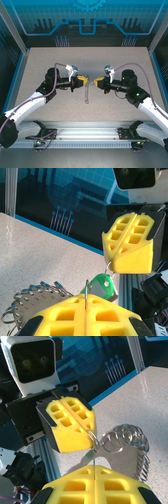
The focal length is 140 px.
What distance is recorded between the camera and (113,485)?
0.231 ft

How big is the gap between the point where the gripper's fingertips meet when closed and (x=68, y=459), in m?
0.470

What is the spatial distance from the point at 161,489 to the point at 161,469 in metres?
0.051

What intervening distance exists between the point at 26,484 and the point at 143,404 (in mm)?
534

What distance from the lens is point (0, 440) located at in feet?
2.368

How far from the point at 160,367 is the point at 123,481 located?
812 mm

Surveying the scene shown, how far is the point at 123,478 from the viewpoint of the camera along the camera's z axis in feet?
0.227

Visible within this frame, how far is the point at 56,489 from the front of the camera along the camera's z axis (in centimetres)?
6.2

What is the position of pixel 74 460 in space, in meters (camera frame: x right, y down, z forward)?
(-0.036, 0.154, 0.520)

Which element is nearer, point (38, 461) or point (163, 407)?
point (163, 407)

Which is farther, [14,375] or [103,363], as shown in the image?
[103,363]

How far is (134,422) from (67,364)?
0.437m

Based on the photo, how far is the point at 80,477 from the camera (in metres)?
0.072

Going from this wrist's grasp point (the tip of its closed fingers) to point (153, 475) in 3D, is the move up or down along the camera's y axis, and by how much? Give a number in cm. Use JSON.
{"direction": "down", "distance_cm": 11.1}

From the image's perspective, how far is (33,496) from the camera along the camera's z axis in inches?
19.04

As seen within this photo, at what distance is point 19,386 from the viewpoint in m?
0.162

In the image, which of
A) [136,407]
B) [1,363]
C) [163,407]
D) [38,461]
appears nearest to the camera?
[1,363]

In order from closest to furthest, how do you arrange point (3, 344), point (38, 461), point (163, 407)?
1. point (3, 344)
2. point (163, 407)
3. point (38, 461)

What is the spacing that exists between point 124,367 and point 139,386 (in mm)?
208

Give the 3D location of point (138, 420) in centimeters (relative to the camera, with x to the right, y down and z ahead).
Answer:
(21.0, 0.3, 51.1)

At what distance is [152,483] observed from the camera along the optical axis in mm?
335

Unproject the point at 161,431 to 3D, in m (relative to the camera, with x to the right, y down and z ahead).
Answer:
(0.253, 0.036, 0.432)

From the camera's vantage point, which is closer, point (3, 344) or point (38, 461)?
point (3, 344)

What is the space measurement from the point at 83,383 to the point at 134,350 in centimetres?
35.8

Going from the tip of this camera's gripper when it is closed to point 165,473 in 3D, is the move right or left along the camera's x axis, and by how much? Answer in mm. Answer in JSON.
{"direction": "right", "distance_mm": 203}

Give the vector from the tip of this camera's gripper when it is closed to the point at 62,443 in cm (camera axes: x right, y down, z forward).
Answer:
(-2.8, -1.3, 4.3)

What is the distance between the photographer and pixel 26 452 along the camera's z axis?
2.376 feet
